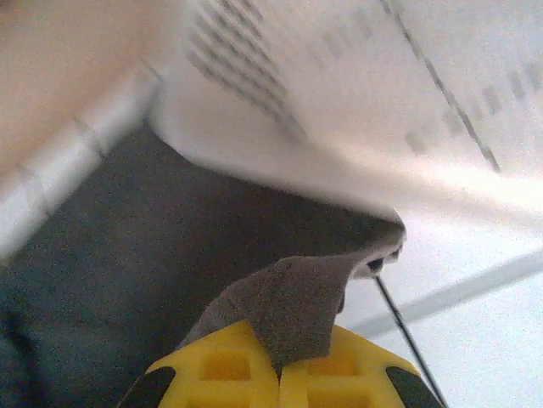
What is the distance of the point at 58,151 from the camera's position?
377 mm

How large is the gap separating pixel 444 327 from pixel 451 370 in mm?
27

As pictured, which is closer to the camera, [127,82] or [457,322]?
[457,322]

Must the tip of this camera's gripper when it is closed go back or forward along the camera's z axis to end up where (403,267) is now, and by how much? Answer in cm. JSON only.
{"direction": "forward", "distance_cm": 13.7}

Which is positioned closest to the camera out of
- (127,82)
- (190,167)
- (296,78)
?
(296,78)

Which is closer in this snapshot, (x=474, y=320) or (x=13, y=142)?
(x=474, y=320)

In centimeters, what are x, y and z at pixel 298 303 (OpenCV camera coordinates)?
(0.7, 2.3, 8.1)

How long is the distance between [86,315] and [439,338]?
0.994 feet

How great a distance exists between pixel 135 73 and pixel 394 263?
12.07 inches

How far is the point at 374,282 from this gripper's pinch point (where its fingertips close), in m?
0.16

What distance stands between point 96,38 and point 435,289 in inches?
13.72

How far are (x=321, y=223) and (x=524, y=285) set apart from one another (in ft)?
0.44

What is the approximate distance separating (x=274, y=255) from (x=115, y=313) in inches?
6.47

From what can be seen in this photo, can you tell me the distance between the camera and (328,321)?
73mm

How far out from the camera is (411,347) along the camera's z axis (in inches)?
8.82

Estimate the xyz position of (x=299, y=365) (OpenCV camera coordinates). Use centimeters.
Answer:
(0.5, 3.0, 6.4)

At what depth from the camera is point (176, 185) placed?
1.025 feet

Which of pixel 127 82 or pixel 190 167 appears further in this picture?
pixel 127 82

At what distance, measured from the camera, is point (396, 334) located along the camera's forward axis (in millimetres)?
228

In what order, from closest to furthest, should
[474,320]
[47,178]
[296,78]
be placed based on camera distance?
1. [474,320]
2. [296,78]
3. [47,178]

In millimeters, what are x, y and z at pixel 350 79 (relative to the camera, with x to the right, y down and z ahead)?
(61, -97, 254)

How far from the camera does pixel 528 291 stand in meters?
0.20

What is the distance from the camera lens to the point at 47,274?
0.35m

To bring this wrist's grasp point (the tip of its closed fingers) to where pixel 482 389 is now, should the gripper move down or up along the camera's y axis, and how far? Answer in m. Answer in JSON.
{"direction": "down", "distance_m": 0.079}

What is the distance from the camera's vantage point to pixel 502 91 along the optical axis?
0.21m

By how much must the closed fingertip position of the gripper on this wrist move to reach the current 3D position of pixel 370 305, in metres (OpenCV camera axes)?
(0.068, 0.035, 0.143)

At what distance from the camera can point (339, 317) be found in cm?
24.3
